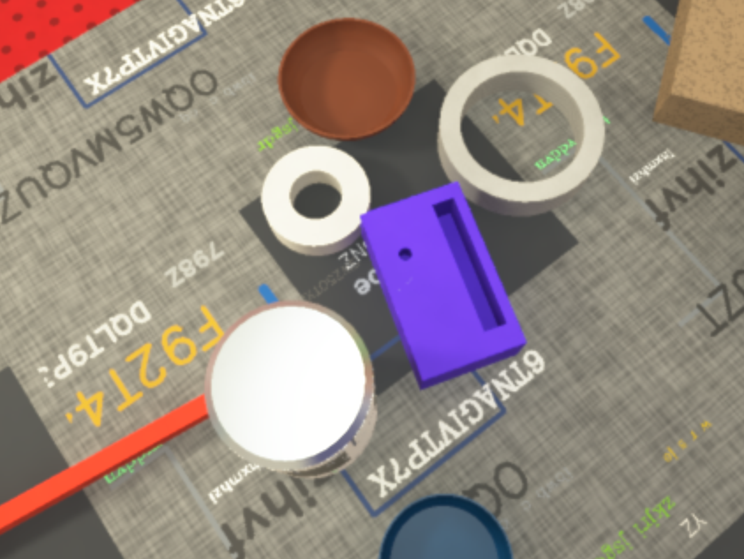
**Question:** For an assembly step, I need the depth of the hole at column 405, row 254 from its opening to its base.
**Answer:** 0.5 inches

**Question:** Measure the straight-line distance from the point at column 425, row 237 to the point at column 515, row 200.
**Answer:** 2.4 inches

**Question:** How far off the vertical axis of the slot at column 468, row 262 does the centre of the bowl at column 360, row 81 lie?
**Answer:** 5.7 inches

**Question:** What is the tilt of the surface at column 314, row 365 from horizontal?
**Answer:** 0 degrees

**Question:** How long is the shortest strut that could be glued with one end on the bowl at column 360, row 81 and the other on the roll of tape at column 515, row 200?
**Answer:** 0.8 inches

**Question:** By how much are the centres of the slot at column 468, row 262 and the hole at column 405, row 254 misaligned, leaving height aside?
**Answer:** 1.4 inches

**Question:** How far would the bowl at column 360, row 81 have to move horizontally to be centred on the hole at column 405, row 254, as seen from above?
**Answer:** 4.9 inches

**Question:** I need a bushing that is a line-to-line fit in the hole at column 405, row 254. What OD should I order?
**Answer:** 0.3 inches

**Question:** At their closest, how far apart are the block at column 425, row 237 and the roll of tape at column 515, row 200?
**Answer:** 0.3 inches

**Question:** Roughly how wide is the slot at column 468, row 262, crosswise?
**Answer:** 0.5 inches

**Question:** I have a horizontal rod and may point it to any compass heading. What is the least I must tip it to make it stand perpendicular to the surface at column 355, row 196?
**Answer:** 90 degrees

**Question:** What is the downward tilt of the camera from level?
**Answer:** 74 degrees

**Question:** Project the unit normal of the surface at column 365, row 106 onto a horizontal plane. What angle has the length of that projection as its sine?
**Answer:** 0 degrees

